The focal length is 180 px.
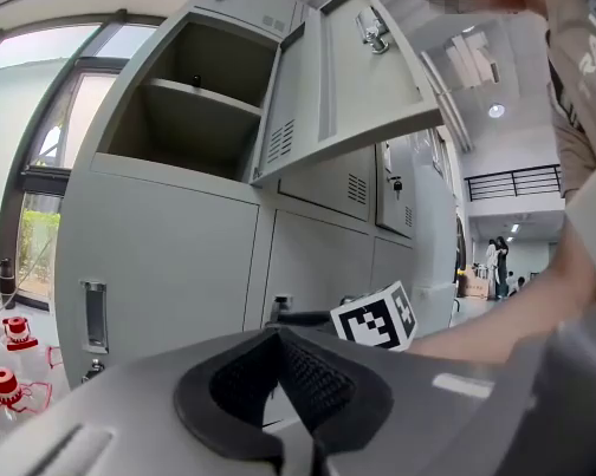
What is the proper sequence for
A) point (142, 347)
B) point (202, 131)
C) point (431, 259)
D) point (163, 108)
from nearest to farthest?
point (142, 347) < point (163, 108) < point (202, 131) < point (431, 259)

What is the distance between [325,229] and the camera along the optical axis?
0.361 m

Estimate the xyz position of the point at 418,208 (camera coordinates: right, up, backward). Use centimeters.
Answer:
(48.3, 12.0, -65.4)

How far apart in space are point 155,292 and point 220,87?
657 millimetres

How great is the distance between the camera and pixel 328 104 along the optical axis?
190 millimetres

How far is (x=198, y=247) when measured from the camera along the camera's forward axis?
0.747ft

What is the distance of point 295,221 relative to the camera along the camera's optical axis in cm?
31.9

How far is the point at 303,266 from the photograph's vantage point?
32.7 cm

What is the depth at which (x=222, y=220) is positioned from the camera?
24.9 cm

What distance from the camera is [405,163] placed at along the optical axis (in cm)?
60.1

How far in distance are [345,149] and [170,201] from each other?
0.228 metres

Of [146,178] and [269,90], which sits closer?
[146,178]

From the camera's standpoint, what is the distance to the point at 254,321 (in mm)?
271

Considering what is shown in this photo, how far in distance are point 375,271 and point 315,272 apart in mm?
212

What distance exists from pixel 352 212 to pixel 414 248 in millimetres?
386

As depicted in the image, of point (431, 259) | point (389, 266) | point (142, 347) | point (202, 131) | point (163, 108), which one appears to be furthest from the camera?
point (431, 259)

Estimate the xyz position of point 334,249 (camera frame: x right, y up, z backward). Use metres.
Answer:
(0.076, -0.025, -0.374)

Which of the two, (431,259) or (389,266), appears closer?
(389,266)

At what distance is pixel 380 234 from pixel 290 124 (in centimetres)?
36.8

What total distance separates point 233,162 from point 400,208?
57.8 cm

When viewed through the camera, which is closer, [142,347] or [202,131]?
[142,347]

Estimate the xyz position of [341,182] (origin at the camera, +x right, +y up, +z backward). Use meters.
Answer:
(0.098, 0.125, -0.393)

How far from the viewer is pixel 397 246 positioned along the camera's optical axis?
538 mm
